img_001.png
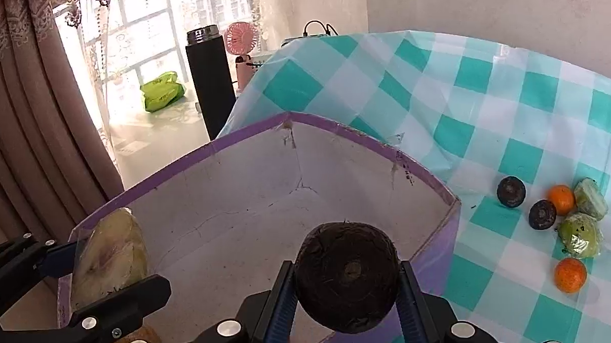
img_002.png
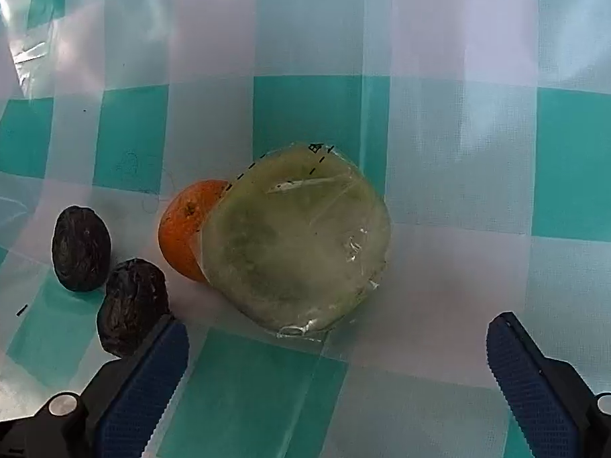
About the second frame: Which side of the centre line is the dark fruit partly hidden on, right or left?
left
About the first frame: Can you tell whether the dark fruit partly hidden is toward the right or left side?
right
